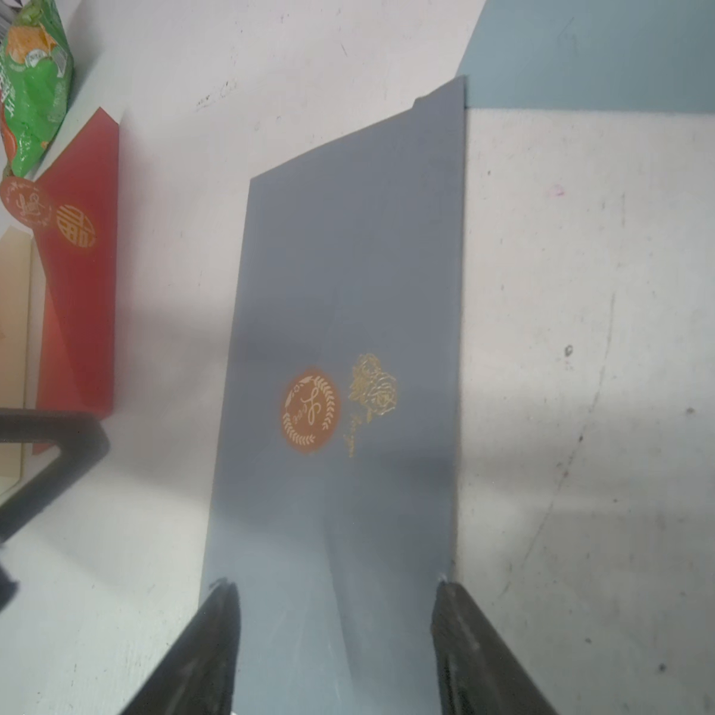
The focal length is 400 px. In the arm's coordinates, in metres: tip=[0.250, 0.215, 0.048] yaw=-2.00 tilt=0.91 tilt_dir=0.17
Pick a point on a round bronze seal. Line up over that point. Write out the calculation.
Round bronze seal: at (311, 406)
Spot straight below the gripper: (386, 574)
Offset right in the picture ≈ -0.028 m
Offset up in the picture ≈ 0.052 m
Picture right, in the arm's axes = (cos(yaw), sin(yaw)) = (cos(-2.00), sin(-2.00)) = (-0.416, -0.909)
Picture up, in the arm's axes = (-sin(yaw), cos(yaw)) = (0.909, -0.416)
Move = offset right × picture right + offset up × picture up = -0.028 × (-0.416, -0.909) + 0.052 × (0.909, -0.416) = (0.059, 0.004) m
Goal = tip + move = (0.250, 0.215) + (0.059, 0.004) = (0.309, 0.219) m
Length of the move = √(0.059² + 0.004²) = 0.059 m
Lined up before moving (within 0.02 m)? 0.059 ≥ 0.02, so no
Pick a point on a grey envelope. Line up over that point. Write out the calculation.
Grey envelope: at (331, 527)
Spot straight below the gripper: (386, 574)
Offset right in the picture ≈ -0.021 m
Offset up in the picture ≈ 0.011 m
Picture right, in the arm's axes = (cos(yaw), sin(yaw)) = (cos(-2.00), sin(-2.00)) = (-0.416, -0.909)
Picture up, in the arm's axes = (-sin(yaw), cos(yaw)) = (0.909, -0.416)
Move = offset right × picture right + offset up × picture up = -0.021 × (-0.416, -0.909) + 0.011 × (0.909, -0.416) = (0.019, 0.015) m
Goal = tip + move = (0.250, 0.215) + (0.019, 0.015) = (0.269, 0.230) m
Length of the move = √(0.019² + 0.015²) = 0.024 m
Lined up before moving (within 0.02 m)? 0.024 ≥ 0.02, so no
